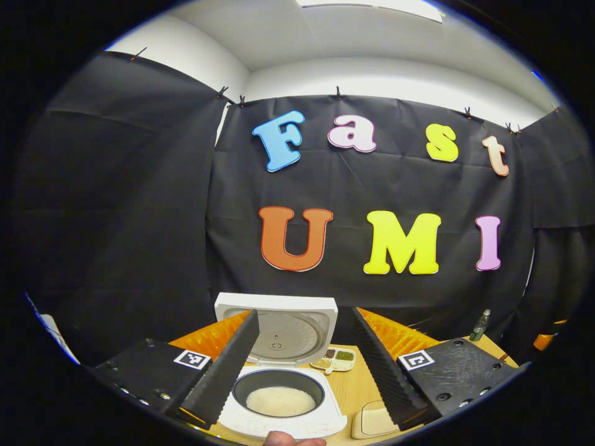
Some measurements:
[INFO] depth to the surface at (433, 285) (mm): 655
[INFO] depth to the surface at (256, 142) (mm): 922
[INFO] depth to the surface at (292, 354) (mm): 348
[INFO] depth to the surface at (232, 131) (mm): 951
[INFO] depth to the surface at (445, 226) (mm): 678
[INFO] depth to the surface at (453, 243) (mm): 658
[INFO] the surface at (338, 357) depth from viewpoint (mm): 534
